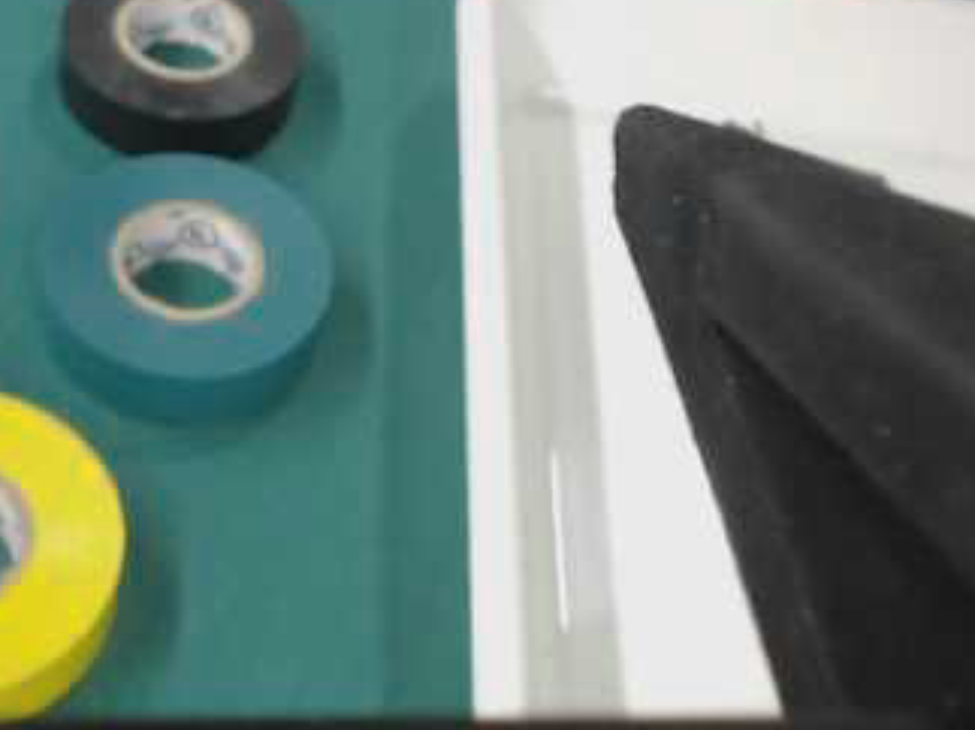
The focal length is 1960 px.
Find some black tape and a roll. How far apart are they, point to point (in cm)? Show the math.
Black tape: at (182, 40), depth: about 52.4 cm
Roll: at (173, 357), depth: about 44.2 cm
Gap in the image plane: about 7.3 cm
Depth gap = 52.4 - 44.2 = 8.2 cm
Straight-line distance = sqrt(gap in the image plane^2 + depth gap^2) = sqrt(7.3^2 + 8.2^2) = 11.0 cm
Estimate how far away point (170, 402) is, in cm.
44.3
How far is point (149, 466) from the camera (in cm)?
44.0
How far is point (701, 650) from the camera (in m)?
0.426
